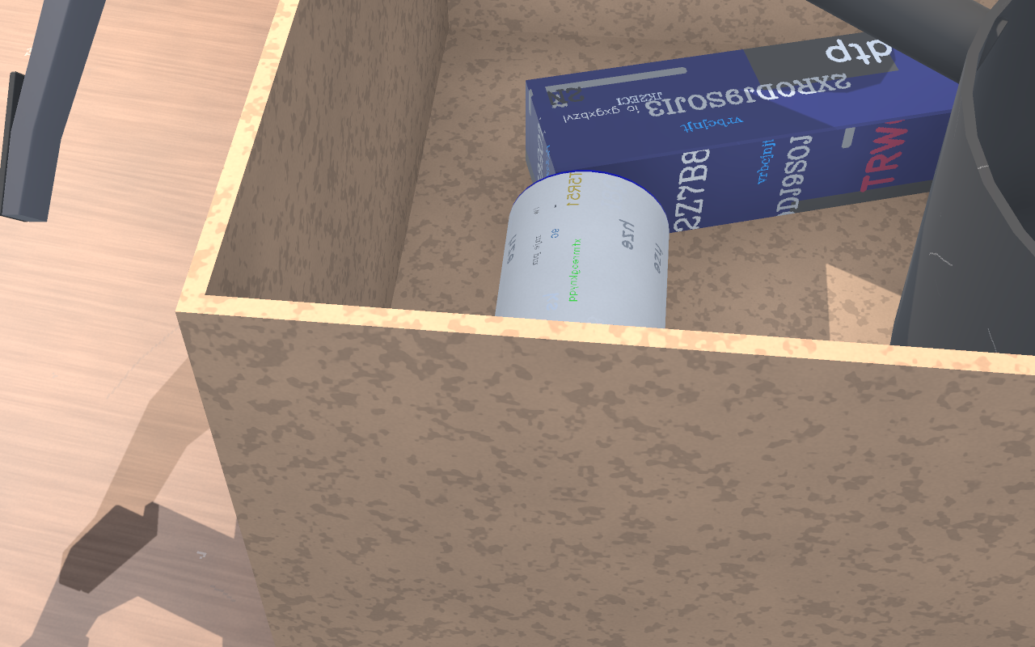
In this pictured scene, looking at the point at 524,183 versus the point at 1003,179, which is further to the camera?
the point at 524,183

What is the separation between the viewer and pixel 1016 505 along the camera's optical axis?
277mm

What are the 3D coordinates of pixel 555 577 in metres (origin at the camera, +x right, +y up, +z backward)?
(0.009, -0.058, -0.317)

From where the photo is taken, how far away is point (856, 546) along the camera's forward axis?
11.59 inches

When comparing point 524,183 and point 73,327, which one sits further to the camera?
point 524,183

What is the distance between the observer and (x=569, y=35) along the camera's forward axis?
1.866 feet

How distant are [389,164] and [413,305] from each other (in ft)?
0.170

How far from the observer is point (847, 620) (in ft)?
1.047

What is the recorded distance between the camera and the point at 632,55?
22.07 inches

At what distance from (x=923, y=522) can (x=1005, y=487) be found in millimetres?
19

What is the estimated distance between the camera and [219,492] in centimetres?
43.3

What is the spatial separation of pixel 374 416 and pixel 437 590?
6.9 centimetres

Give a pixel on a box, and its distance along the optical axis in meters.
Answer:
(749, 128), 0.474 meters

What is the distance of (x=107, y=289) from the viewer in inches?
19.13

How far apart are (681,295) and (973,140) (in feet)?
0.456

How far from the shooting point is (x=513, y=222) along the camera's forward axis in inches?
17.63

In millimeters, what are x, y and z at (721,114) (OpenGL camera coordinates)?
(70, 72, -478)

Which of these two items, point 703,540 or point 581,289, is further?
point 581,289
